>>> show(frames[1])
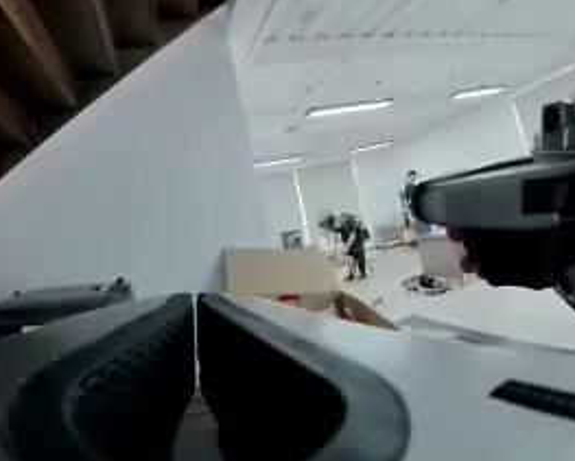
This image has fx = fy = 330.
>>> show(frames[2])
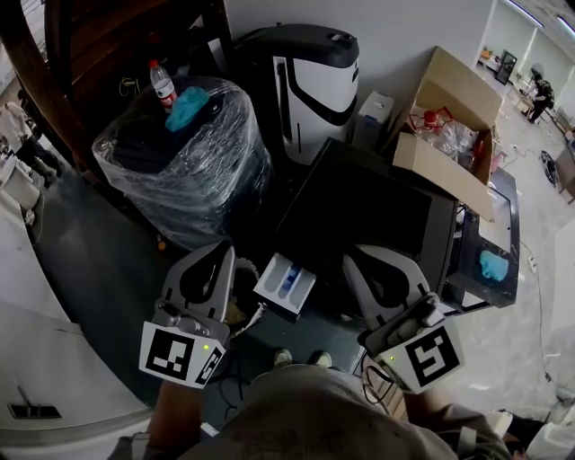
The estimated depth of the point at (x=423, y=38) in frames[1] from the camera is 2.97 meters.
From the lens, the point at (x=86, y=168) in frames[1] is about 1.37 meters away.
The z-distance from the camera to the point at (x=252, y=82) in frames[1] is 2.84 meters.
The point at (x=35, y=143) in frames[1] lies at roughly 1.22 meters from the camera.
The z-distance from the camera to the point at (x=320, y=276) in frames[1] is 1.75 meters.
